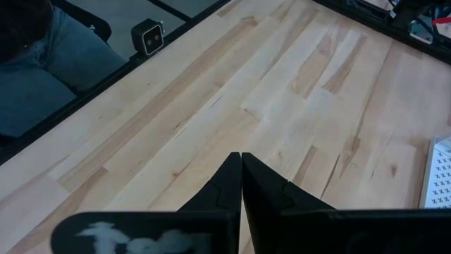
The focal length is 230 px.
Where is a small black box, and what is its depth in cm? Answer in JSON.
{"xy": [148, 31], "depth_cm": 37.7}
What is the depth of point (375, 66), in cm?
49.0
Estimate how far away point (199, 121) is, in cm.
35.8
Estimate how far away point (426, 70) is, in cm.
50.6
